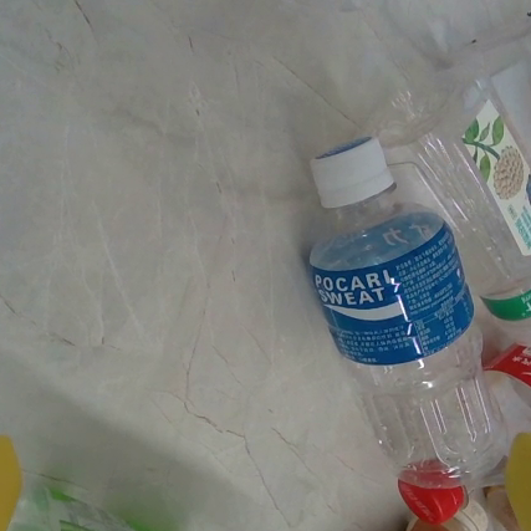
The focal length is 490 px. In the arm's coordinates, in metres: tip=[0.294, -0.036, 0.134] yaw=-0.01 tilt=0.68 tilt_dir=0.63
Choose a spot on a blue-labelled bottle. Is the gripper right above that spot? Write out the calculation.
Blue-labelled bottle: at (387, 272)
Where the gripper would land: (98, 348)
Error right in the image: about 0.095 m
Error up in the image: about 0.029 m
Image right, in the arm's axes = (cos(yaw), sin(yaw)) = (cos(-0.01), sin(-0.01)) = (1.000, -0.010)
Image up, in the arm's axes = (-sin(yaw), cos(yaw)) = (0.010, 1.000)
Move = error right * image right + error up * image up = 0.095 * (1.000, -0.010) + 0.029 * (0.010, 1.000) = (0.095, 0.028) m
Goal = tip + move = (0.294, -0.036) + (0.095, 0.028) = (0.389, -0.008) m
Length of the move = sqrt(0.095^2 + 0.028^2) = 0.099 m
Lined up (within 0.02 m)? 0.099 >= 0.02, so no
